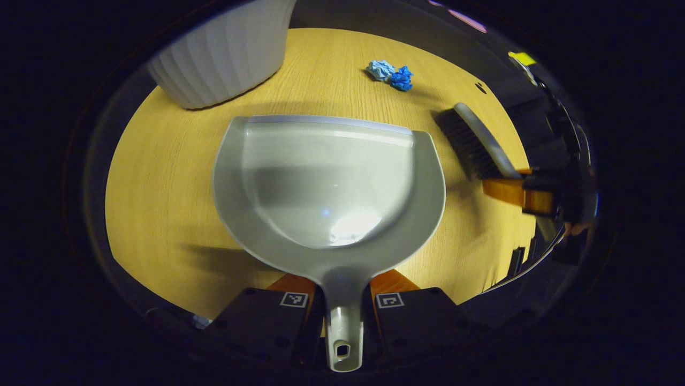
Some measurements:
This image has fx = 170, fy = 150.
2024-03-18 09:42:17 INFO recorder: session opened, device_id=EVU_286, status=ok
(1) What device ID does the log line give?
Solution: EVU_286
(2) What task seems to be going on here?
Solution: Sweeping up crumpled blue scraps
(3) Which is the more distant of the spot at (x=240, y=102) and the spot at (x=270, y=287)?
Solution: spot at (x=240, y=102)
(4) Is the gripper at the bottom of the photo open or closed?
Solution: Closed on a handle
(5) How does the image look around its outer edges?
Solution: Black, with fisheye distortion
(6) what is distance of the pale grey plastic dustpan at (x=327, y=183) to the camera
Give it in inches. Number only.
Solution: 6.2
